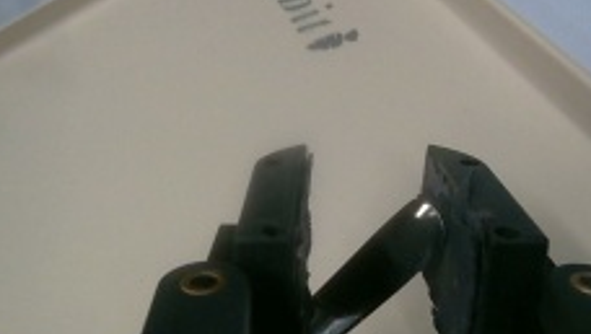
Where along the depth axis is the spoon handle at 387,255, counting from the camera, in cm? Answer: 9.4
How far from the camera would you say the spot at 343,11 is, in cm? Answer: 22.1
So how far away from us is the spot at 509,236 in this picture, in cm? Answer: 7.6
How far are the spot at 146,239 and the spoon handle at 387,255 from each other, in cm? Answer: 11.5
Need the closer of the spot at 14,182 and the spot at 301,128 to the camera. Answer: spot at 301,128
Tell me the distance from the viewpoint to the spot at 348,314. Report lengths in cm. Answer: 9.5
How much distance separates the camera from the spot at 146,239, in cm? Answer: 18.9
